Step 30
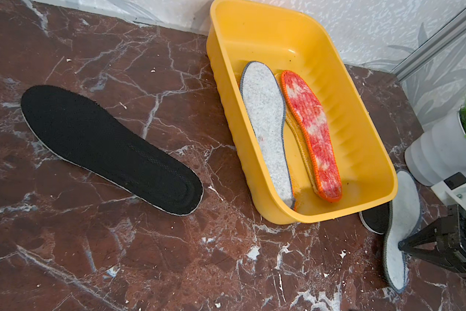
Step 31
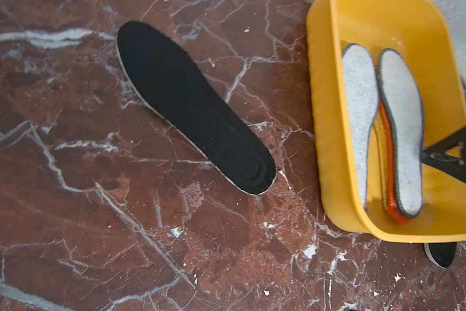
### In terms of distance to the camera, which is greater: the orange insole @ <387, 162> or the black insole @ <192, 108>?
The orange insole.

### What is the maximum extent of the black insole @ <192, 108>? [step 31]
Roughly 238 mm.

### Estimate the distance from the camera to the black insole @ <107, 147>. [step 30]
Roughly 303 mm.

